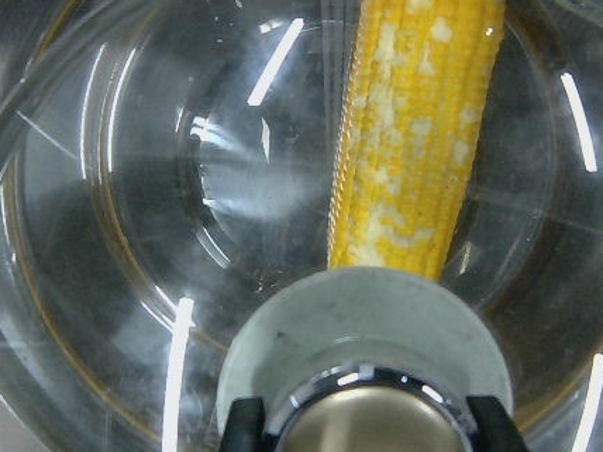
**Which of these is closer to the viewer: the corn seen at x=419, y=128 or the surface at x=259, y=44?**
corn seen at x=419, y=128

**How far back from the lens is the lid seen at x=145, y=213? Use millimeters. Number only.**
278

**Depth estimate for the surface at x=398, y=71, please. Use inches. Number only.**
8.6

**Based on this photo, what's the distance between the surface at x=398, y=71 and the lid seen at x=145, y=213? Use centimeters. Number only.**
12.5

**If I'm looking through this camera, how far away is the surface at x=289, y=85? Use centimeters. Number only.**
27.4

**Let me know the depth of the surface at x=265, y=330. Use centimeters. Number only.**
15.9

